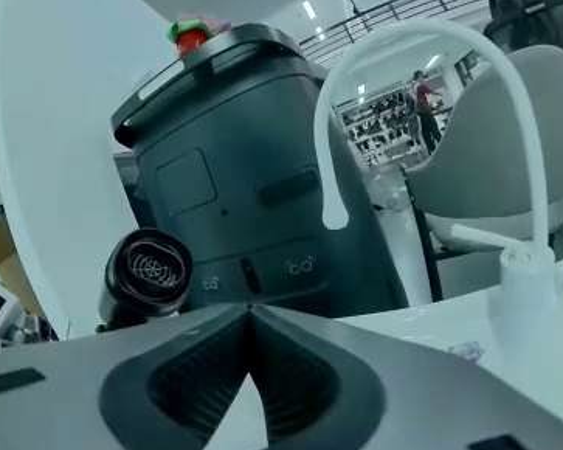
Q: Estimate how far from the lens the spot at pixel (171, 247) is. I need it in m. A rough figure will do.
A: Around 0.17 m.
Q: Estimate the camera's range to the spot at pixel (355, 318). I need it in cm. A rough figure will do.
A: Around 35 cm.
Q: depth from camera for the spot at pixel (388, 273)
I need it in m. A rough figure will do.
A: Around 0.53 m.
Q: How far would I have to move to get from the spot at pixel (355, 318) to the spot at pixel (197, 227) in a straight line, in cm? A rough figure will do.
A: Around 38 cm.
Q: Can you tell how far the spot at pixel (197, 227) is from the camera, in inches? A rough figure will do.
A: Around 21 in.
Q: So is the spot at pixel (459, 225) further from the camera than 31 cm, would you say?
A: Yes.
